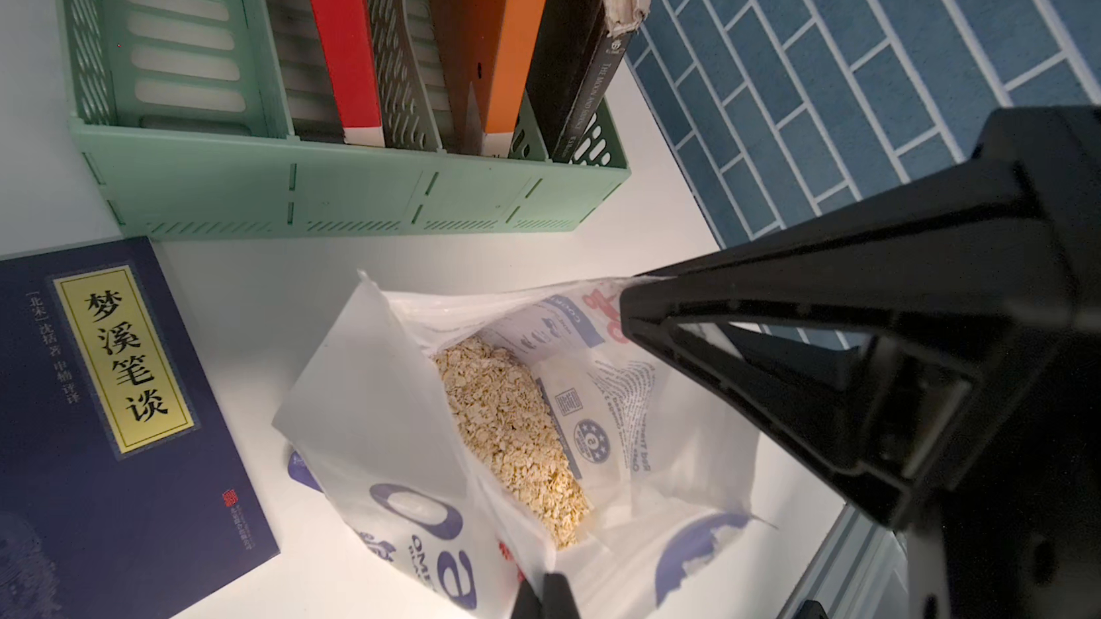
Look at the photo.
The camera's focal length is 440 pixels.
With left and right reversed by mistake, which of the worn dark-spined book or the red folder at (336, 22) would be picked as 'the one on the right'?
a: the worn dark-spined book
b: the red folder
b
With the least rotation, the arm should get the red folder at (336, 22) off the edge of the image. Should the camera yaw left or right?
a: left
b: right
b
